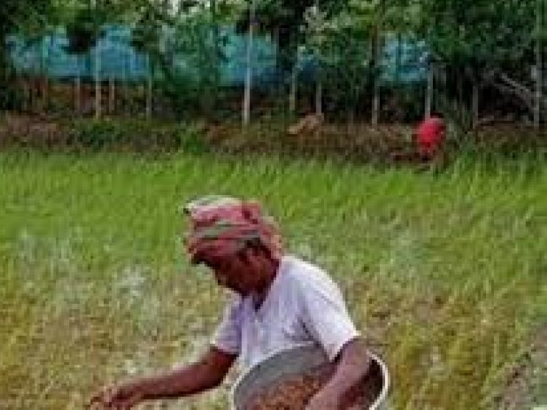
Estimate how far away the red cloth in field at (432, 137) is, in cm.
1393.8
